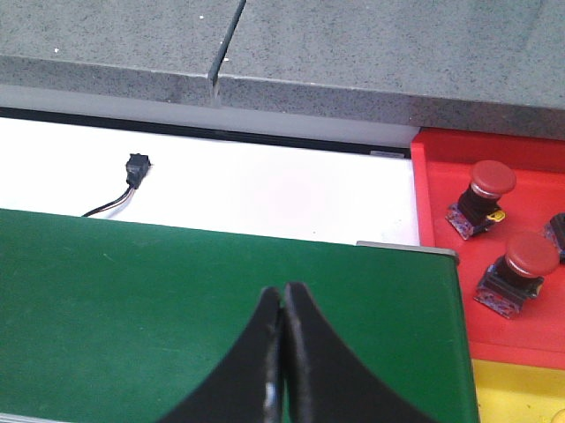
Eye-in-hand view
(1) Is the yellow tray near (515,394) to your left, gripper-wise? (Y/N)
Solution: N
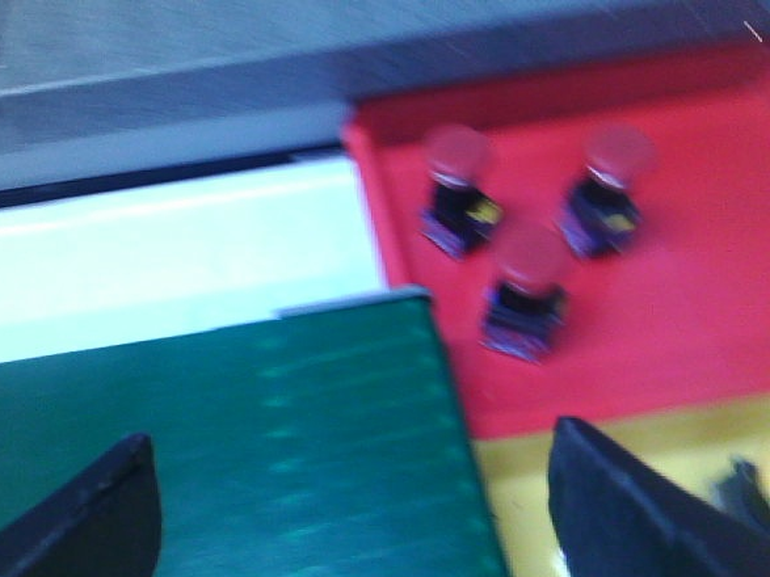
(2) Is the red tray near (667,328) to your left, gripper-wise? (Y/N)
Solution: N
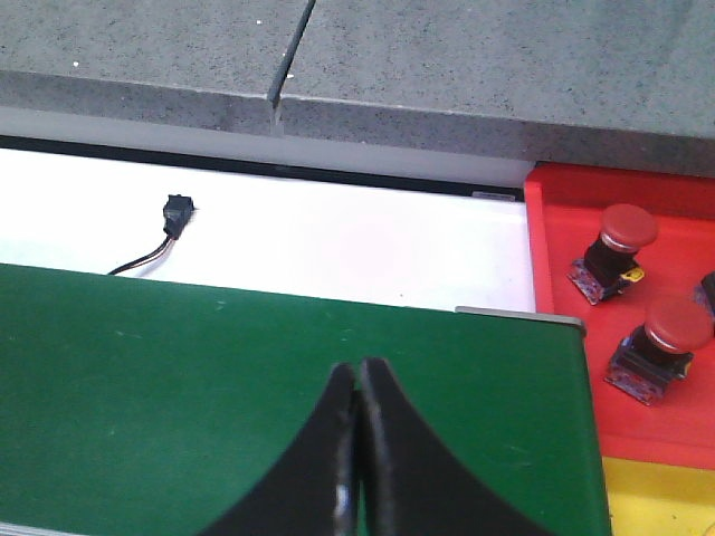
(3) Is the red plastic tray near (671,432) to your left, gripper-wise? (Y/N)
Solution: N
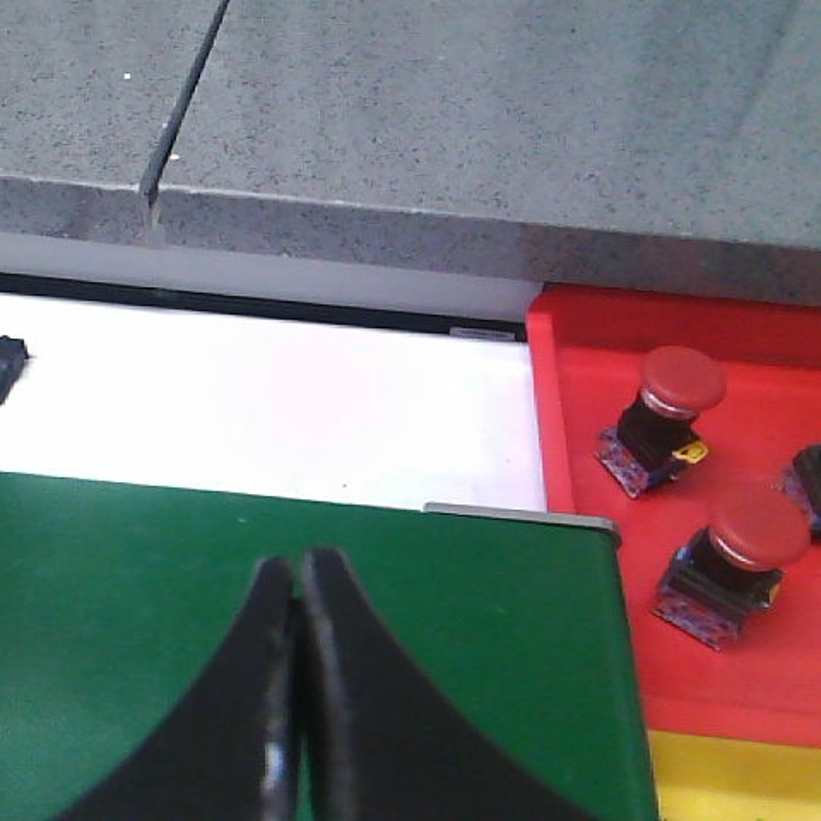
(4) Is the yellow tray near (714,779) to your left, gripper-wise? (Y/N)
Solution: N
